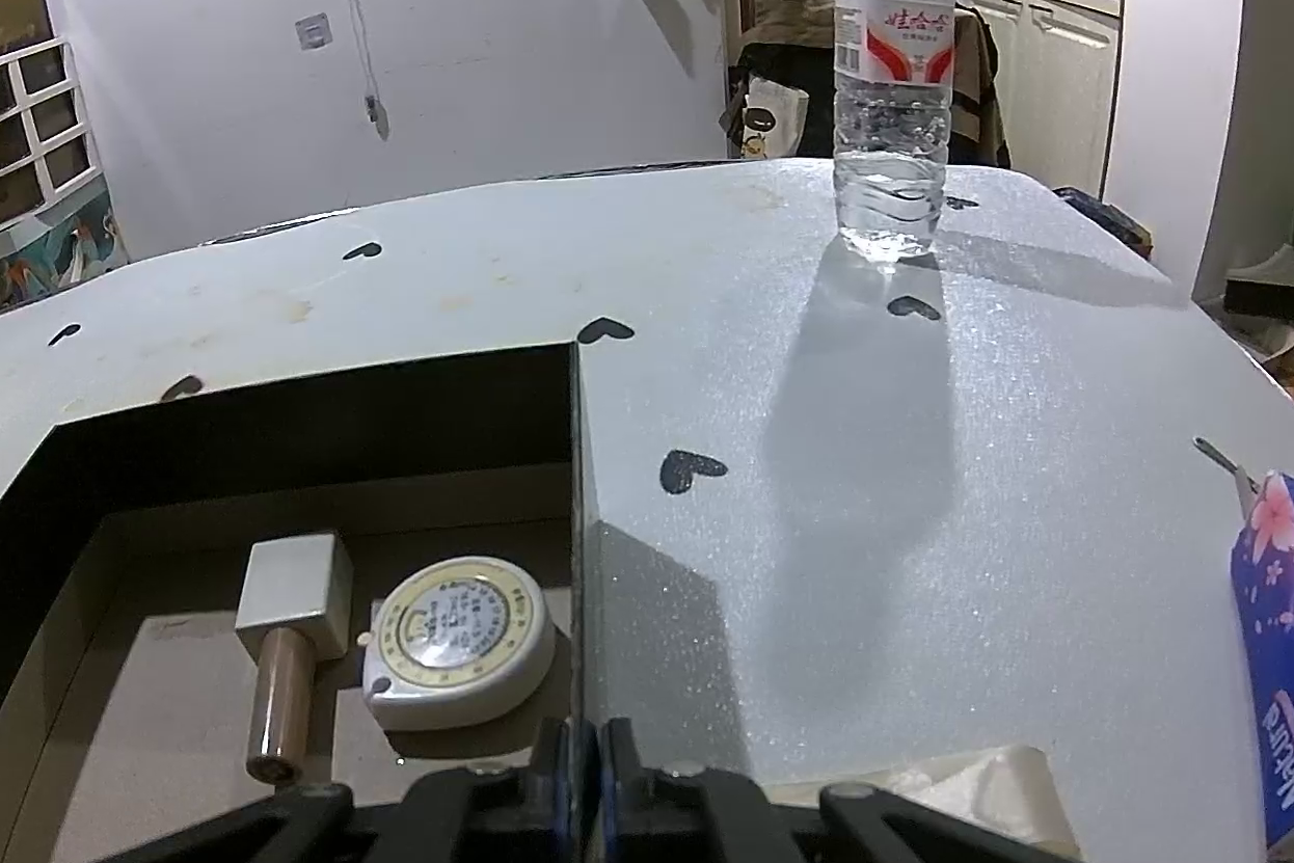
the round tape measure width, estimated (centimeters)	5.4
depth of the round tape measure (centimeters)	20.8
